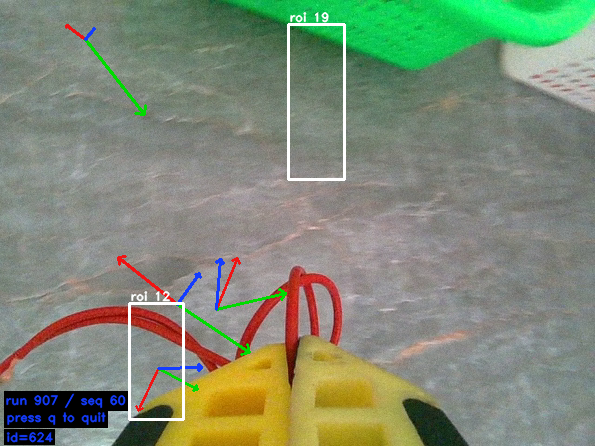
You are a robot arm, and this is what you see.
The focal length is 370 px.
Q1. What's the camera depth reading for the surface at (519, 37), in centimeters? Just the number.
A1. 16.7

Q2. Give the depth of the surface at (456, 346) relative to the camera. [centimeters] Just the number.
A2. 24.4

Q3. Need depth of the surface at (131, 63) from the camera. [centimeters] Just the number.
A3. 20.2

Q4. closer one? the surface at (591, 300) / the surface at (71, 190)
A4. surface at (71, 190)

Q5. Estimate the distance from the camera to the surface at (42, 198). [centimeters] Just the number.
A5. 17.9

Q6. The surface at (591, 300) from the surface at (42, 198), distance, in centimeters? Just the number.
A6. 38.7

